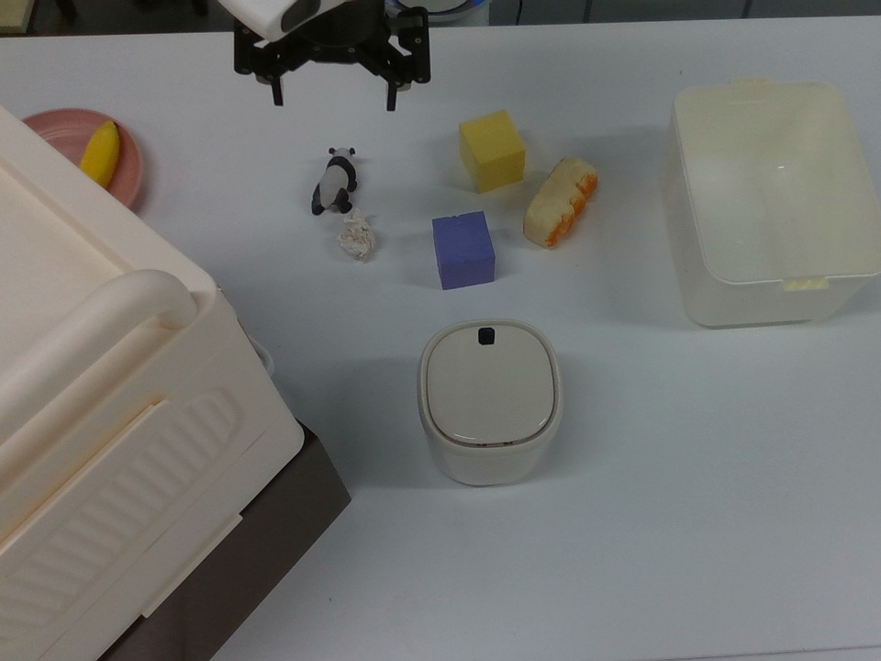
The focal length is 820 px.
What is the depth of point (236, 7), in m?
0.493
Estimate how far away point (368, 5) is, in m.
0.557
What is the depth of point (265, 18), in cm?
49.0
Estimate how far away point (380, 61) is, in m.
0.635
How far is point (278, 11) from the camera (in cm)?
49.4
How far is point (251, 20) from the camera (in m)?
0.496
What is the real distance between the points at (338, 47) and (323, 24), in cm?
6.1
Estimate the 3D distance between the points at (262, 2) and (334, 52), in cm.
14.1
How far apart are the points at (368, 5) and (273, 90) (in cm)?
14.4
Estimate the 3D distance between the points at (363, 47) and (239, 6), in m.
0.140
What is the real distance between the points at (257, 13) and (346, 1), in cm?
7.5
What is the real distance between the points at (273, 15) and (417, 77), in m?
0.180
